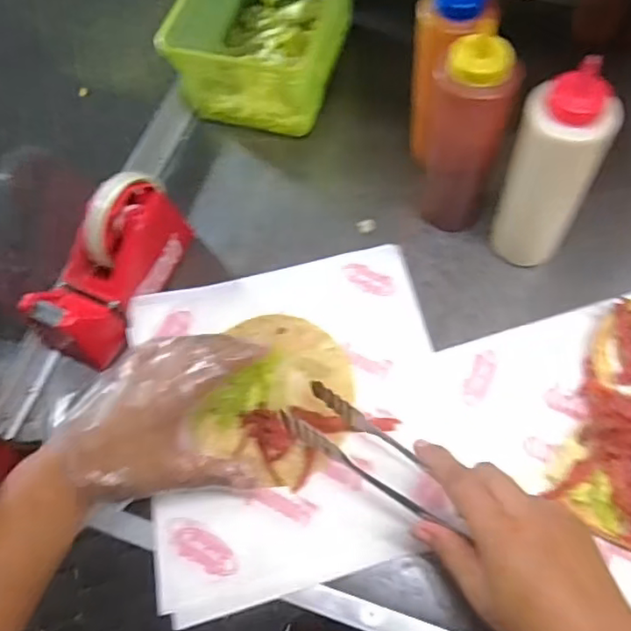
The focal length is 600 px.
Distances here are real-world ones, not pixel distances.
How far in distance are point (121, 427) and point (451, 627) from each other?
0.923 feet

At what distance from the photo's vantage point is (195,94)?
641mm

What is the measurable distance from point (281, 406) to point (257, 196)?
0.713 ft

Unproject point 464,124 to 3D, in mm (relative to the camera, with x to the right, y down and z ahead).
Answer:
(115, -146, 451)

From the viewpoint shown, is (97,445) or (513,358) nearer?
(97,445)

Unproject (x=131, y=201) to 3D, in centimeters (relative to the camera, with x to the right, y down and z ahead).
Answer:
(-16.3, -10.2, 53.9)

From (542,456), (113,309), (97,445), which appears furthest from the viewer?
(113,309)

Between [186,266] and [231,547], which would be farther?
[186,266]

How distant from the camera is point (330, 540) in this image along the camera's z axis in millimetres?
467

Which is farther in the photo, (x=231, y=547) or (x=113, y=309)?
(x=113, y=309)

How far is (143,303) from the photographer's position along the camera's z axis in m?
0.546

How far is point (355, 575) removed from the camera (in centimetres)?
45.5

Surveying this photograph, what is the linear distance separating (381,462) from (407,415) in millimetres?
44

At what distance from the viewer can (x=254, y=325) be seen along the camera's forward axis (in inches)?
21.19

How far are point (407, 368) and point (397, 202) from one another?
17.9 cm

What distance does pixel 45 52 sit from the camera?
6.785 ft

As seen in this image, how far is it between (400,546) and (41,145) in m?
2.173

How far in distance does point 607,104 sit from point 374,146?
0.276 m

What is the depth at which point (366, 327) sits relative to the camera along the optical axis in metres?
0.535

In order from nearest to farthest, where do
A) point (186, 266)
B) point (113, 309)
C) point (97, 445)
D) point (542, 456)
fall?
1. point (97, 445)
2. point (542, 456)
3. point (113, 309)
4. point (186, 266)

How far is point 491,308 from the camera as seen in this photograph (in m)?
0.543

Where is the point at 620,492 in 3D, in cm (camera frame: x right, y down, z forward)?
(22.3, 13.0, 42.8)

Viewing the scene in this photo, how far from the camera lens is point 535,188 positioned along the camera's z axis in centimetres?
45.9
